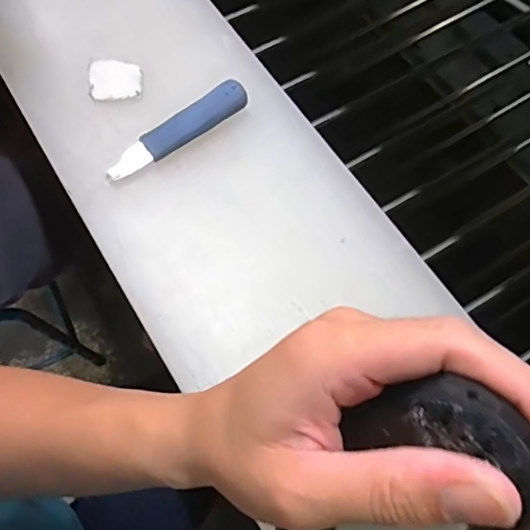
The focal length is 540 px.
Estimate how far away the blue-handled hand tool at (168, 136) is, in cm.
53.5
